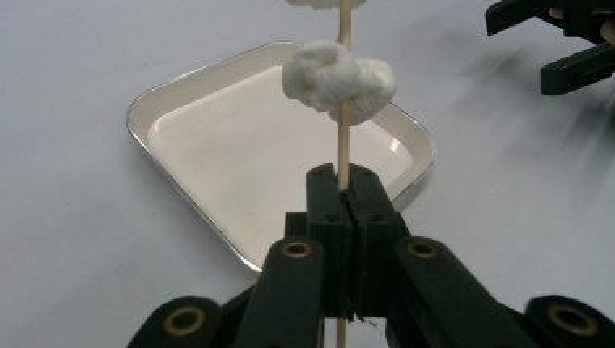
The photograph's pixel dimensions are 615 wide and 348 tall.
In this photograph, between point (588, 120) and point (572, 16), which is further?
point (588, 120)

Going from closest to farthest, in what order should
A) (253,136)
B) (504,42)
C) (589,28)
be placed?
(253,136)
(589,28)
(504,42)

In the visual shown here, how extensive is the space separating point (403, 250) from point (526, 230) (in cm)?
19.1

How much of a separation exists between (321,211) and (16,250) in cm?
15.7

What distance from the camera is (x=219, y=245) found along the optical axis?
0.177 metres

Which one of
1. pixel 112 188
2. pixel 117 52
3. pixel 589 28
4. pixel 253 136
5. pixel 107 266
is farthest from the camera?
pixel 589 28

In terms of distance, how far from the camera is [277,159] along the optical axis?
0.708 ft

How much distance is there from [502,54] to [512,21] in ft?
0.187

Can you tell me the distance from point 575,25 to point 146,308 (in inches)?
14.22

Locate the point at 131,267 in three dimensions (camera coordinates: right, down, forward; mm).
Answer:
(-82, 44, 162)

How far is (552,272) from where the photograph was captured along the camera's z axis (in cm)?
20.3

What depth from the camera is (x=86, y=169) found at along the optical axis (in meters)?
0.190

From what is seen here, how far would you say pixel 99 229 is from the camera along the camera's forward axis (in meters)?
0.170

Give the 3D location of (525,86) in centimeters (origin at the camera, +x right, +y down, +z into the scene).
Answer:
(20.3, -8.2, 32.9)

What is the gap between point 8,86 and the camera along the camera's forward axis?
0.710 ft

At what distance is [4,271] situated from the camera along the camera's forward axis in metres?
0.151

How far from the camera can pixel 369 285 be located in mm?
78

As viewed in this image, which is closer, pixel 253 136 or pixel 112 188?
pixel 112 188

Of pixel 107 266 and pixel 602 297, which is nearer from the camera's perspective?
pixel 107 266

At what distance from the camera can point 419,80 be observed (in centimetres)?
30.3

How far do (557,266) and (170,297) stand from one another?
0.702ft

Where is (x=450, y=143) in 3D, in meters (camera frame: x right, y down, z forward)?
(0.105, -0.023, 0.258)

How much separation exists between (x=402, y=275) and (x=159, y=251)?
138mm
